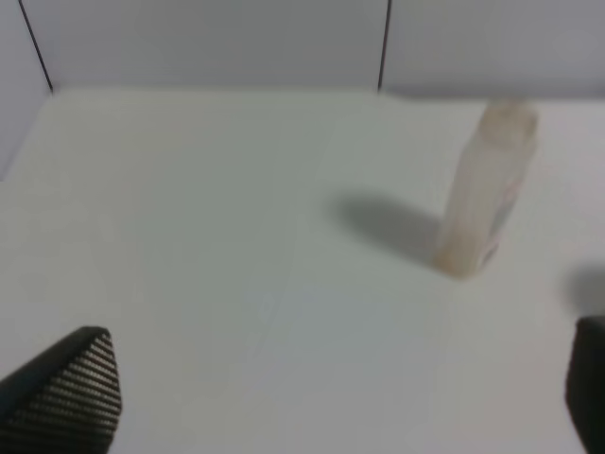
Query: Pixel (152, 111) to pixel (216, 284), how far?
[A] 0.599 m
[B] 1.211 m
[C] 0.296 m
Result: C
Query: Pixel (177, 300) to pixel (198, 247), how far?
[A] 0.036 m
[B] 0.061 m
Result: B
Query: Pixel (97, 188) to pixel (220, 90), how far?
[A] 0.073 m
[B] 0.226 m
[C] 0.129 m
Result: B
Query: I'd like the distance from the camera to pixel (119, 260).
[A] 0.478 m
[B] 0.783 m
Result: A
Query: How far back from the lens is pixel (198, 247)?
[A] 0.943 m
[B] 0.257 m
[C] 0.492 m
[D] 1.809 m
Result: C
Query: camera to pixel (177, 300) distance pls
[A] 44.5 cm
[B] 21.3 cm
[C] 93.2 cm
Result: A
